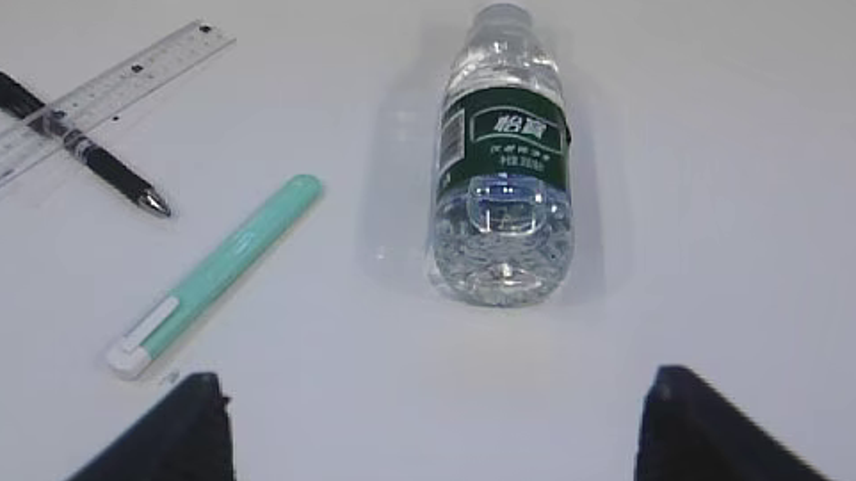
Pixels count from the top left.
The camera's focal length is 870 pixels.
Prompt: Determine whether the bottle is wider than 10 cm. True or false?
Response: false

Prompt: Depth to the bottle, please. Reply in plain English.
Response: Measured from the camera, the bottle is 36.7 cm away.

